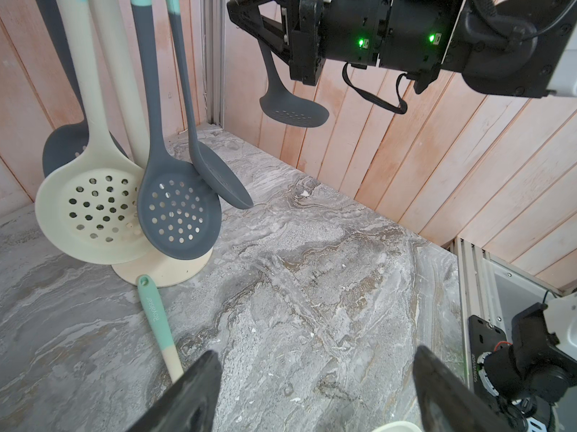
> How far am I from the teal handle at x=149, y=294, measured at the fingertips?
The teal handle at x=149, y=294 is 12.4in away.
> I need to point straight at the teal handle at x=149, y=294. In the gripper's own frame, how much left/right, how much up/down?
It's 8.7in to the left and 5.4in down.
